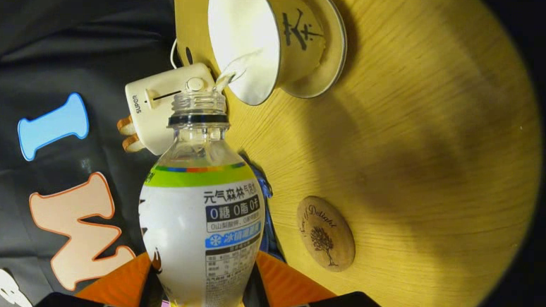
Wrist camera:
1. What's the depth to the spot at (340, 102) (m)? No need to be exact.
approximately 0.16 m
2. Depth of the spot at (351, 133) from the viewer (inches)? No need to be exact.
approximately 6 in
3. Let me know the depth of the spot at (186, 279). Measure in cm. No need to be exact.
approximately 8 cm
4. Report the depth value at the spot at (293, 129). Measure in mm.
approximately 228 mm
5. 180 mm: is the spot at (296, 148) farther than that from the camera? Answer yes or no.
yes
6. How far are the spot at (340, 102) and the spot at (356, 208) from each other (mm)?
approximately 97 mm
